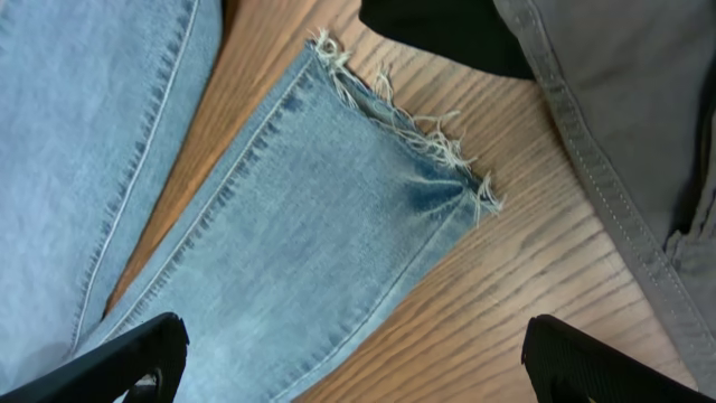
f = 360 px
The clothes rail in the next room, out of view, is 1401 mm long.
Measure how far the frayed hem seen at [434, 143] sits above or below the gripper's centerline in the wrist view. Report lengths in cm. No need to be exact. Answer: Roughly 2 centimetres up.
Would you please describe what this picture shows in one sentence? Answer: Blue denim with a frayed end lies on a wood-grain surface beside dark grey and black fabric, with two black gripper fingertips at the bottom edge.
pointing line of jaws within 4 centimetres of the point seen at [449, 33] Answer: no
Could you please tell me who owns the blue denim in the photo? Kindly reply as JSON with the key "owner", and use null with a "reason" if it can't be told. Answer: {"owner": null, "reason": "The photo does not show who owns the denim."}
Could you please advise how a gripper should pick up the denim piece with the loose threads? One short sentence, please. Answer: Pinch a fold of the solid denim gently, keeping clear of the loose threads.
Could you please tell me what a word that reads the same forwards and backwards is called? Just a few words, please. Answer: It's called a palindrome.
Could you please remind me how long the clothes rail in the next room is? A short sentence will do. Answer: The clothes rail is 1401 mm long.
